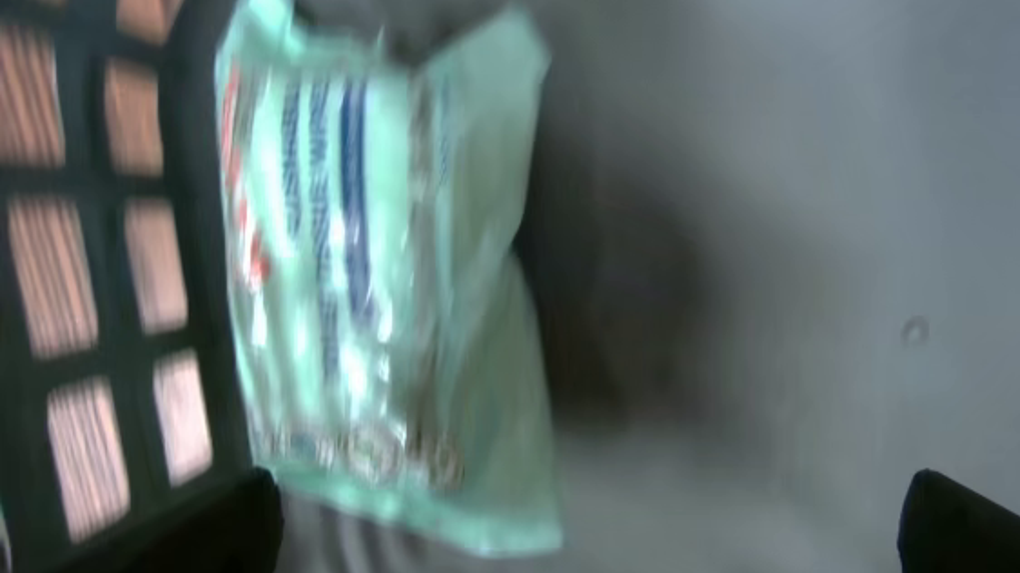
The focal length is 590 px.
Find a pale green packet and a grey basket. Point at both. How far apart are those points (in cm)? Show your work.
Pale green packet: at (380, 278), depth ≈ 11.7 cm
Grey basket: at (102, 182), depth ≈ 12.0 cm
Difference across the image ≈ 6.2 cm
Depth difference = 12.0 − 11.7 = 0.3 cm
Straight-line distance = √(difference across the image² + depth difference²) = √(6.2² + 0.3²) = 6.2 cm
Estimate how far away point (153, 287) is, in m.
0.130
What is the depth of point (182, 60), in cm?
13.5
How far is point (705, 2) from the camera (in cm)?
14.6
